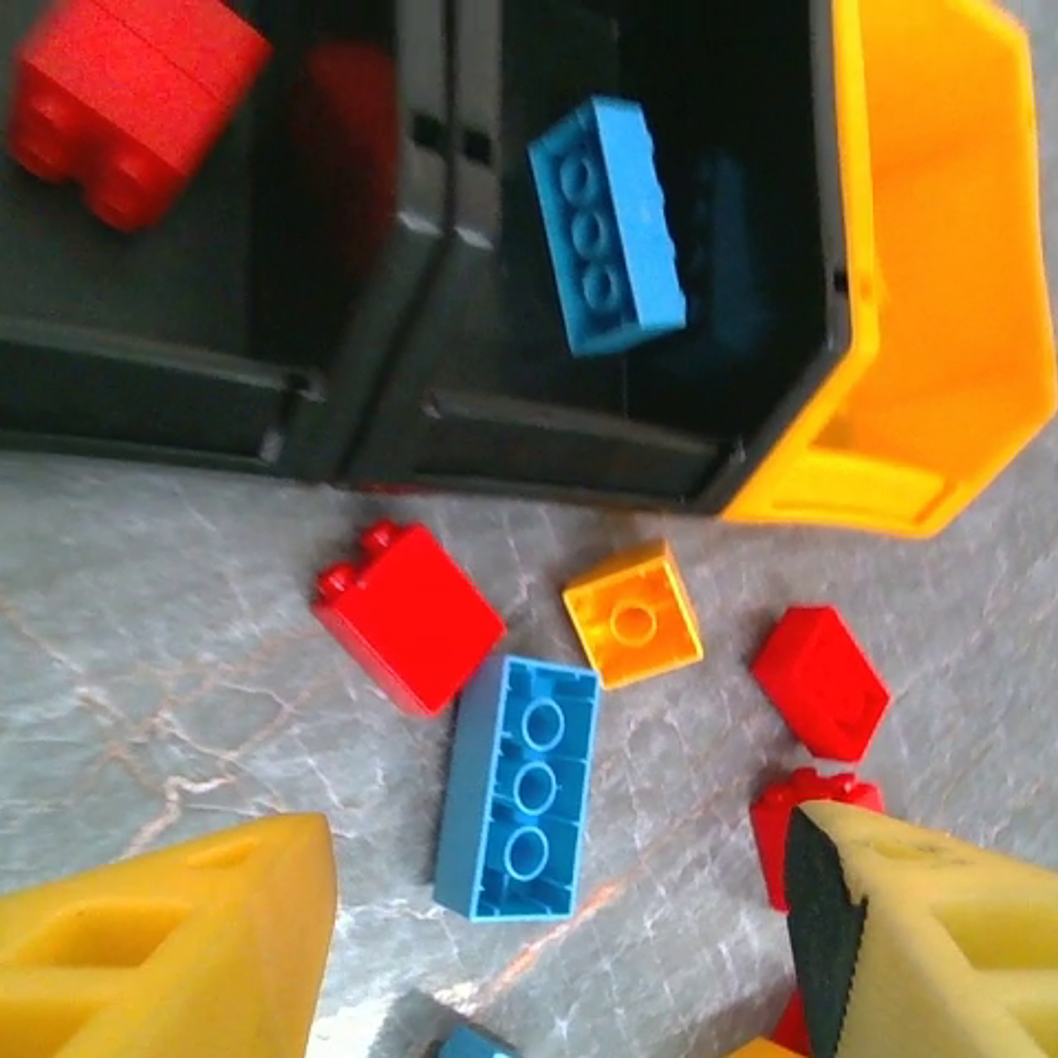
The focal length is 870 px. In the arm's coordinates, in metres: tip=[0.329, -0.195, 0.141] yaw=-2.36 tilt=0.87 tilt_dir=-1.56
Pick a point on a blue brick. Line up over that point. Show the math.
Blue brick: at (523, 743)
Where the gripper would land: (195, 749)
Gap right in the picture ≈ 0.076 m
Gap up in the picture ≈ -0.003 m
Picture right, in the arm's axes = (cos(yaw), sin(yaw)) = (cos(-2.36), sin(-2.36)) = (-0.710, -0.704)
Picture up, in the arm's axes = (-sin(yaw), cos(yaw)) = (0.704, -0.710)
Move = gap right * picture right + gap up * picture up = 0.076 * (-0.710, -0.704) + (-0.003) * (0.704, -0.710) = (-0.056, -0.051) m
New position = tip + move = (0.329, -0.195) + (-0.056, -0.051) = (0.273, -0.246) m
Distance to move = sqrt((-0.056)^2 + (-0.051)^2) = 0.076 m
Lined up already (within 0.02 m)? 0.076 >= 0.02, so no
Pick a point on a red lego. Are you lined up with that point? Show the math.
Red lego: at (406, 611)
Where the gripper would land: (195, 749)
Gap right in the picture ≈ 0.044 m
Gap up in the picture ≈ 0.031 m
Picture right, in the arm's axes = (cos(yaw), sin(yaw)) = (cos(-2.36), sin(-2.36)) = (-0.710, -0.704)
Picture up, in the arm's axes = (-sin(yaw), cos(yaw)) = (0.704, -0.710)
Move = gap right * picture right + gap up * picture up = 0.044 * (-0.710, -0.704) + 0.031 * (0.704, -0.710) = (-0.009, -0.053) m
New position = tip + move = (0.329, -0.195) + (-0.009, -0.053) = (0.320, -0.248) m
Distance to move = sqrt((-0.009)^2 + (-0.053)^2) = 0.054 m
Lined up (within 0.02 m)? 0.054 >= 0.02, so no
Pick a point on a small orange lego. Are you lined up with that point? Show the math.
Small orange lego: at (631, 611)
Where the gripper would land: (195, 749)
Gap right in the picture ≈ 0.117 m
Gap up in the picture ≈ 0.032 m
Picture right, in the arm's axes = (cos(yaw), sin(yaw)) = (cos(-2.36), sin(-2.36)) = (-0.710, -0.704)
Picture up, in the arm's axes = (-sin(yaw), cos(yaw)) = (0.704, -0.710)
Move = gap right * picture right + gap up * picture up = 0.117 * (-0.710, -0.704) + 0.032 * (0.704, -0.710) = (-0.061, -0.105) m
New position = tip + move = (0.329, -0.195) + (-0.061, -0.105) = (0.268, -0.300) m
Distance to move = sqrt((-0.061)^2 + (-0.105)^2) = 0.121 m
Lined up (within 0.02 m)? 0.121 >= 0.02, so no
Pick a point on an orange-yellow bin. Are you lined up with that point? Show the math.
Orange-yellow bin: at (944, 384)
Where the gripper would land: (195, 749)
Gap right in the picture ≈ 0.252 m
Gap up in the picture ≈ 0.118 m
Picture right, in the arm's axes = (cos(yaw), sin(yaw)) = (cos(-2.36), sin(-2.36)) = (-0.710, -0.704)
Picture up, in the arm's axes = (-sin(yaw), cos(yaw)) = (0.704, -0.710)
Move = gap right * picture right + gap up * picture up = 0.252 * (-0.710, -0.704) + 0.118 * (0.704, -0.710) = (-0.096, -0.261) m
New position = tip + move = (0.329, -0.195) + (-0.096, -0.261) = (0.233, -0.456) m
Distance to move = sqrt((-0.096)^2 + (-0.261)^2) = 0.278 m
Lined up (within 0.02 m)? 0.278 >= 0.02, so no
